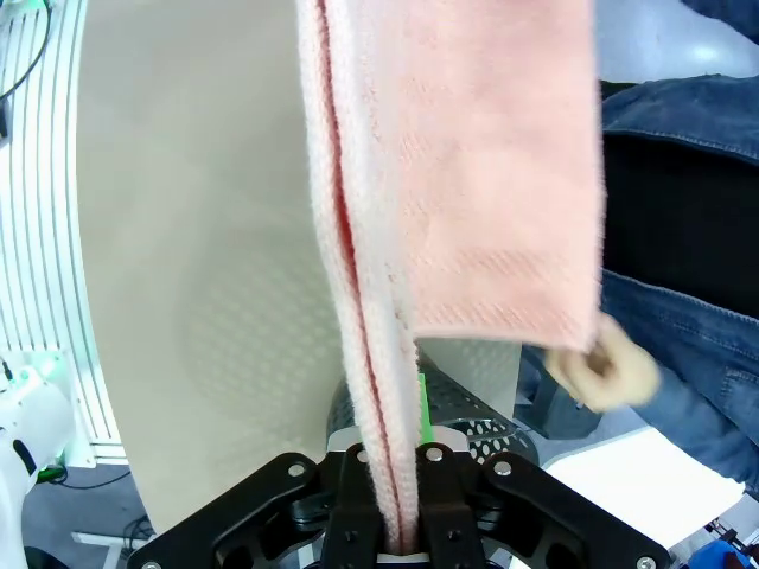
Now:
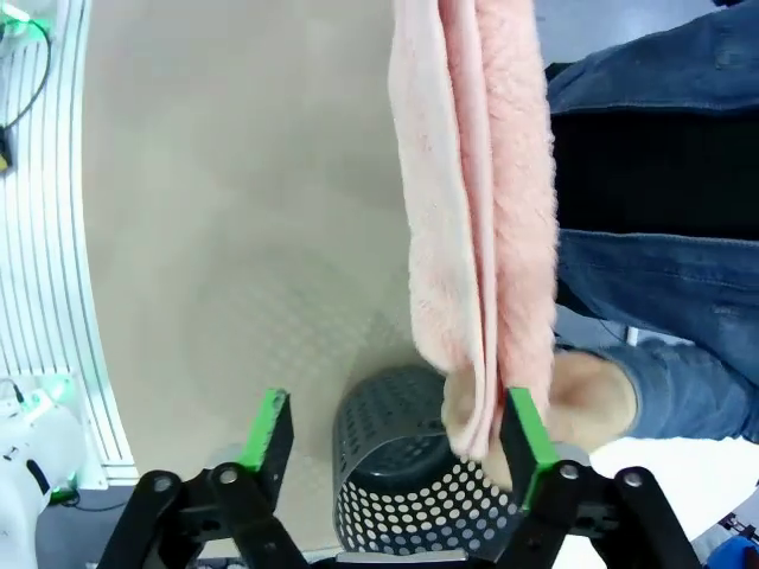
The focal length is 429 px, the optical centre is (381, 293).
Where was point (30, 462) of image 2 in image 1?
[16, 443]
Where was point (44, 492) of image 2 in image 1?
[31, 473]
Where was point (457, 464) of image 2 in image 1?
hidden
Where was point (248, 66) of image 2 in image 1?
[255, 41]
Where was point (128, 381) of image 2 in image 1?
[119, 364]
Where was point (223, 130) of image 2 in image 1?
[226, 107]
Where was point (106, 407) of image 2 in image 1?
[95, 385]
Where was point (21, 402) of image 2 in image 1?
[10, 379]
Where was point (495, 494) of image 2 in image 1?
hidden
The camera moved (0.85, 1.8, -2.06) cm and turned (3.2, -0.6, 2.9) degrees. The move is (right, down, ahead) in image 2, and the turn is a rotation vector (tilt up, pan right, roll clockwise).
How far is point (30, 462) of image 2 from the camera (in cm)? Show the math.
In image 1: (16, 443)
Lens distortion: too large to triangulate
Estimated depth ≈ 44.9 cm
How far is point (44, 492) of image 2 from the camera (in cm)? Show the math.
In image 1: (31, 473)
Lens distortion: too large to triangulate
Estimated depth ≈ 45.4 cm
